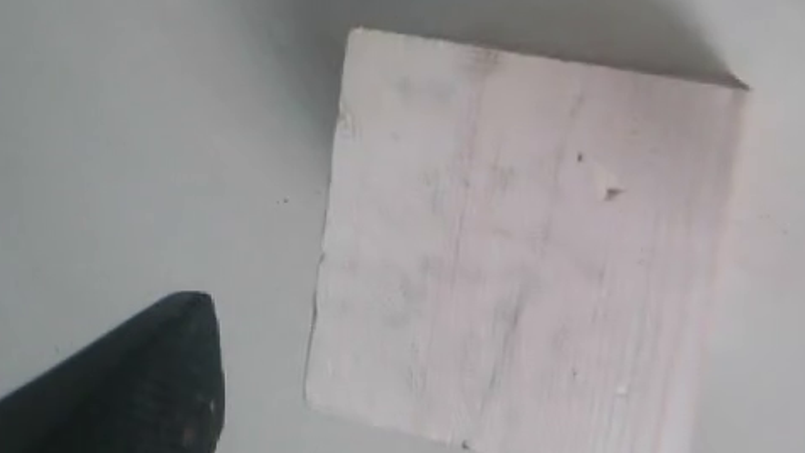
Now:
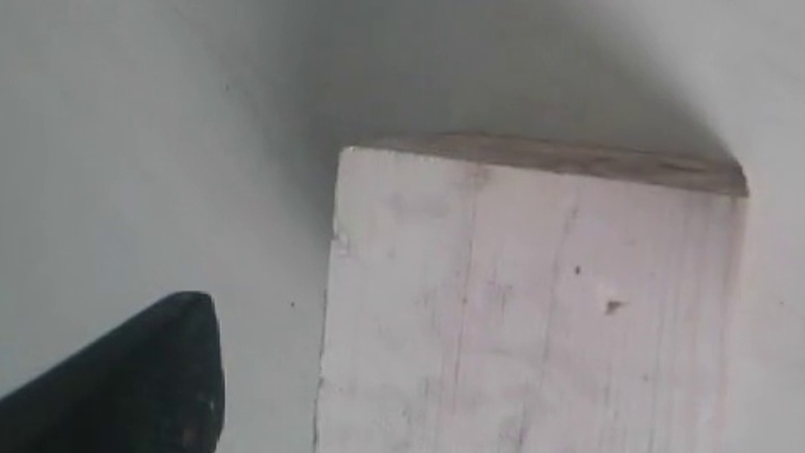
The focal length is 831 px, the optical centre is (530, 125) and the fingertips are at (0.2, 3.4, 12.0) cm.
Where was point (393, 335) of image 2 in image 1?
[396, 213]
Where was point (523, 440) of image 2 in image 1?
[518, 318]
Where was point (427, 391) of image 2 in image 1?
[426, 268]
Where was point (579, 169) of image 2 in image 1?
[585, 60]
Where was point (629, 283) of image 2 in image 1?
[629, 171]
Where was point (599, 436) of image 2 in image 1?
[592, 316]
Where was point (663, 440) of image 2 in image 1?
[657, 318]
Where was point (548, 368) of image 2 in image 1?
[546, 249]
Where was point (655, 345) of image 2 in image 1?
[654, 229]
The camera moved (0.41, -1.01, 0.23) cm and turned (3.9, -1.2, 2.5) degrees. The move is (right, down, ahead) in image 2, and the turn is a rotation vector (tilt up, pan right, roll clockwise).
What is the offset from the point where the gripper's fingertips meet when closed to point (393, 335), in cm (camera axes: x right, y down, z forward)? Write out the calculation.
Match in image 1: (396, 213)
Lens distortion: small
Corrected for the turn = (396, 213) rotated by (-3.9, 1.2, -2.5) degrees = (418, 276)
Parallax in y = 276 - 335 = -59 px
Pixels from centre = 276 - 125 = 151 px
Depth = (focal length * move down - pixels from centre * move ahead) / parallax = (831 * (-1.01) - 151 * 0.23) / (-59) = (-839.31 - 34.73) / (-59) = -874.04 / (-59) = 14.8 cm
Right of the camera = (x - centre x) * depth / focal length = (393 - 530) * 14.8 / 831 = -2.4 cm
Down from the camera = (y - centre y) * depth / focal length = (335 - 125) * 14.8 / 831 = 3.7 cm
From the fingertips = (right, down, depth) - fingertips = (-2.4, 3.7, 14.8) - (0.2, 3.4, 12.0) = (-2.6, 0.3, 2.8) cm
Between the fingers? no
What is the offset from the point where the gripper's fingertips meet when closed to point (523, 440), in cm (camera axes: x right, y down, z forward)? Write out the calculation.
Match in image 1: (518, 318)
Lens distortion: small
Corrected for the turn = (518, 318) rotated by (-3.9, 1.2, -2.5) degrees = (545, 379)
Parallax in y = 379 - 440 = -61 px
Pixels from centre = 379 - 125 = 254 px
Depth = (focal length * move down - pixels from centre * move ahead) / parallax = (831 * (-1.01) - 254 * 0.23) / (-61) = (-839.31 - 58.42) / (-61) = -897.73 / (-61) = 14.7 cm
Right of the camera = (x - centre x) * depth / focal length = (523 - 530) * 14.7 / 831 = -0.1 cm
Down from the camera = (y - centre y) * depth / focal length = (440 - 125) * 14.7 / 831 = 5.6 cm
From the fingertips = (right, down, depth) - fingertips = (-0.1, 5.6, 14.7) - (0.2, 3.4, 12.0) = (-0.3, 2.2, 2.7) cm
Between the fingers? no
